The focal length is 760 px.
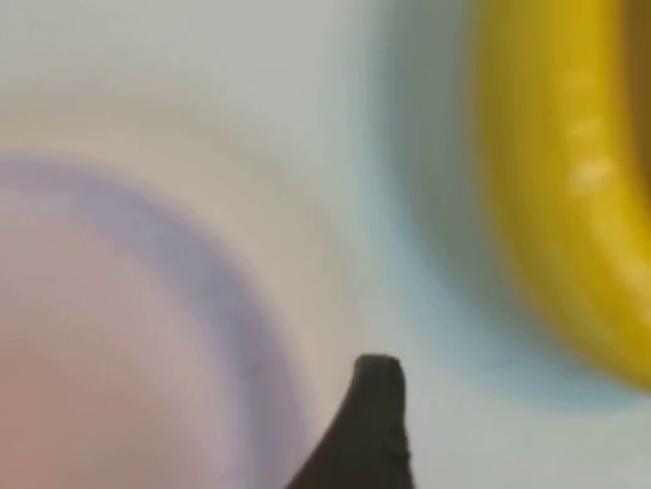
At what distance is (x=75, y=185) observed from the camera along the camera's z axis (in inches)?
9.04

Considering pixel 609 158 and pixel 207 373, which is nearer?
pixel 609 158

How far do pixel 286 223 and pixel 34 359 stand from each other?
0.086 meters

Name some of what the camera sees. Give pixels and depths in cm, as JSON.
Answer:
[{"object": "pink plate", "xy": [99, 360], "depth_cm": 23.3}]

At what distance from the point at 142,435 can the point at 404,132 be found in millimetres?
121

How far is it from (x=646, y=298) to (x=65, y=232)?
0.533 ft

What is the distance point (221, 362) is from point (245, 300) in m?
0.021

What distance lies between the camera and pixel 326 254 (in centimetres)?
22.9

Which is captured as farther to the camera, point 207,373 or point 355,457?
point 207,373

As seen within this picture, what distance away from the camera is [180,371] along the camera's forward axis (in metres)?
0.232

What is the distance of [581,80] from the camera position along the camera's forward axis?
0.177 meters

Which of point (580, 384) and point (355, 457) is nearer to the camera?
point (355, 457)

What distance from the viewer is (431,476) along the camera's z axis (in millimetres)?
228

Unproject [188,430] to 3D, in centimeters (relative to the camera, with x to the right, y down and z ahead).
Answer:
(-4.2, 5.6, 23.3)

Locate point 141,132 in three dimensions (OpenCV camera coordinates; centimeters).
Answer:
(-5.5, -3.4, 23.2)

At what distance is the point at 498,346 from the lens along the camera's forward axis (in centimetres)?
22.9

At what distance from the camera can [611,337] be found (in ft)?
0.587

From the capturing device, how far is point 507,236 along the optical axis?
19.1 cm
